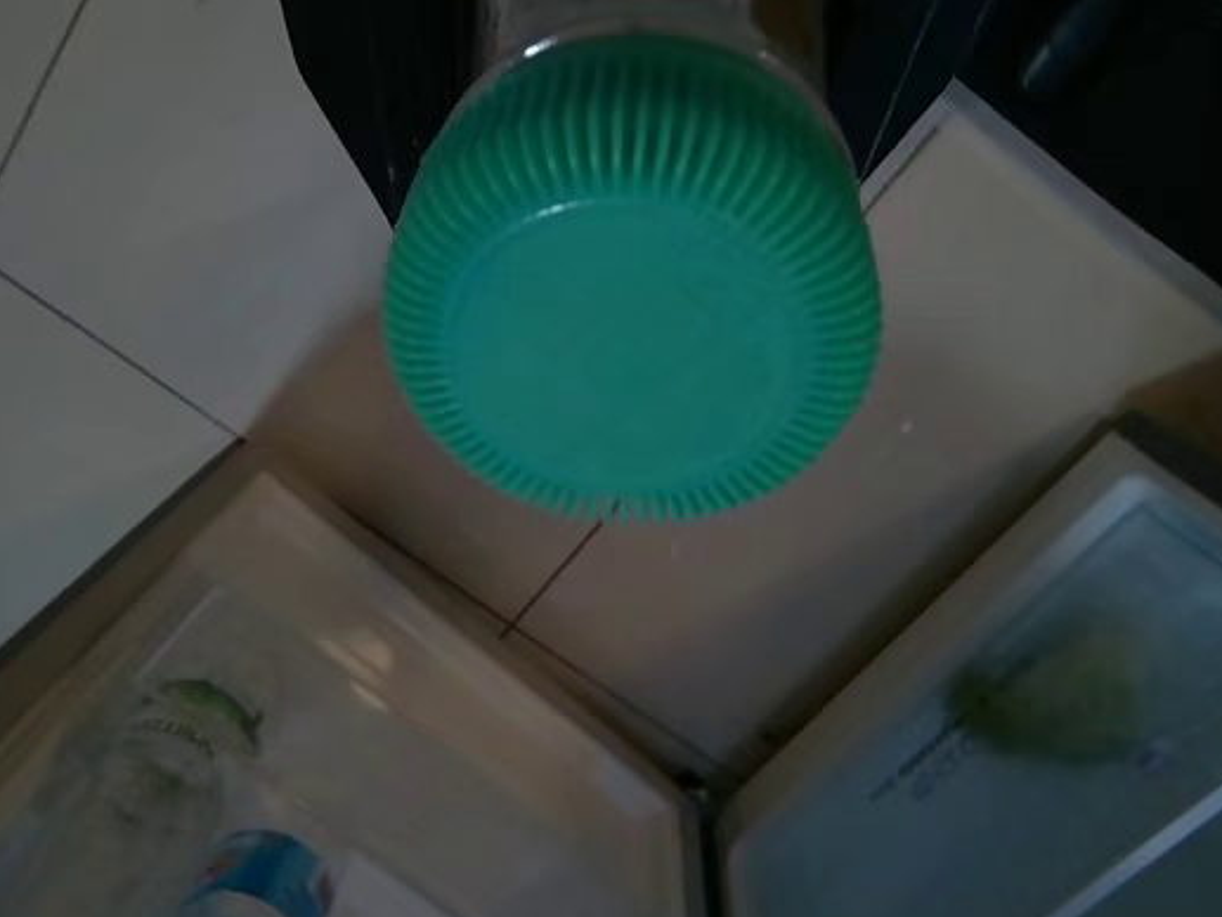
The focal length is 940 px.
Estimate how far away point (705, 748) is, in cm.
83.9
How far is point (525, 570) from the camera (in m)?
0.792
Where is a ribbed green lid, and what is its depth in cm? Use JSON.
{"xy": [632, 317], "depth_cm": 6.1}
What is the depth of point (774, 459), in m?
0.070
